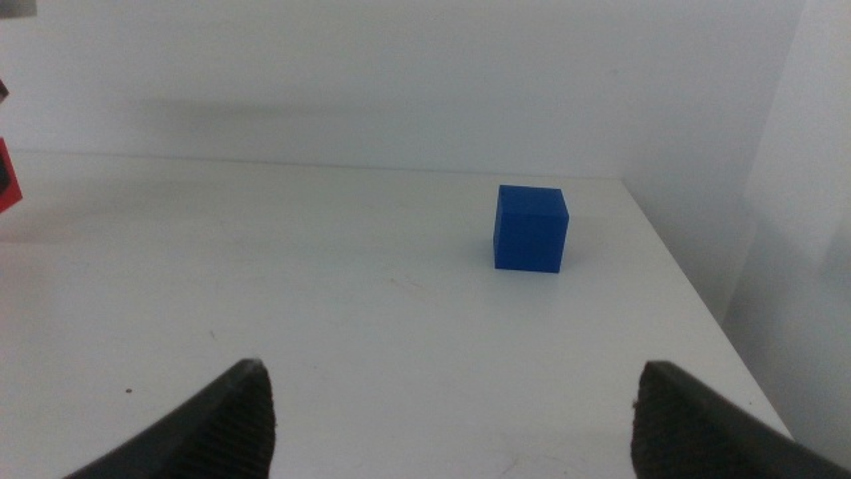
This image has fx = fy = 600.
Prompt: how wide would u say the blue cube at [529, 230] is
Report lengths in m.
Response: ~0.052 m

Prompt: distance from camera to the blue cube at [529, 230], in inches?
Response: ~17.8 in

